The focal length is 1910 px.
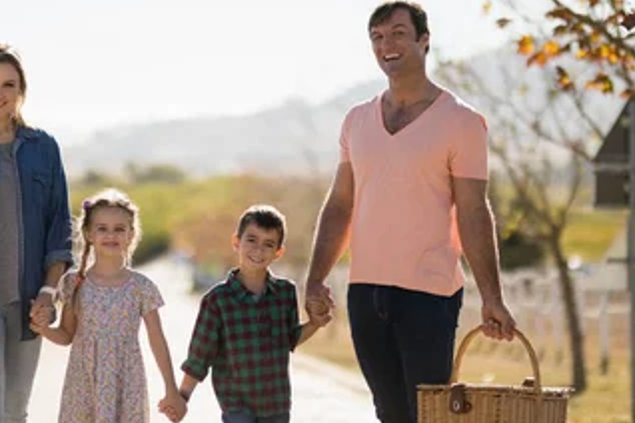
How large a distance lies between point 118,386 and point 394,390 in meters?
1.14

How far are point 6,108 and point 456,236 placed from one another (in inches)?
76.0

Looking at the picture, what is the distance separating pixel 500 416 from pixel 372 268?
0.83 metres

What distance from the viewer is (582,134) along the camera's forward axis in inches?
977

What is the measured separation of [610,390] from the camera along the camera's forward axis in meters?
21.9

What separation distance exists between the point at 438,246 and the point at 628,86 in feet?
32.8

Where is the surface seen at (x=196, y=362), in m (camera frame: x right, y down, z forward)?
(-0.50, 0.62, 7.85)

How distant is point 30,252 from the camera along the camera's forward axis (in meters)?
7.87

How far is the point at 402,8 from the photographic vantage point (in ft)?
25.4

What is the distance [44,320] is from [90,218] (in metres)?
0.50

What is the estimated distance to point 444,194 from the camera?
25.6 ft

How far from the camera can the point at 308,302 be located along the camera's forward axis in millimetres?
7605

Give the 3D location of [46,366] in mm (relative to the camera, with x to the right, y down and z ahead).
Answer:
(-4298, 2459, 30168)

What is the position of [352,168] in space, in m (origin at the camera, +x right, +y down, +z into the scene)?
(0.15, -0.18, 8.13)

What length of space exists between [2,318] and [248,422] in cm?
110

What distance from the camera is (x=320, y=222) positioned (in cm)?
806

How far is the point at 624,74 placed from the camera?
17.2 meters

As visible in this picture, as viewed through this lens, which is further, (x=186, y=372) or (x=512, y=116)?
(x=512, y=116)

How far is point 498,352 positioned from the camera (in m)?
36.7
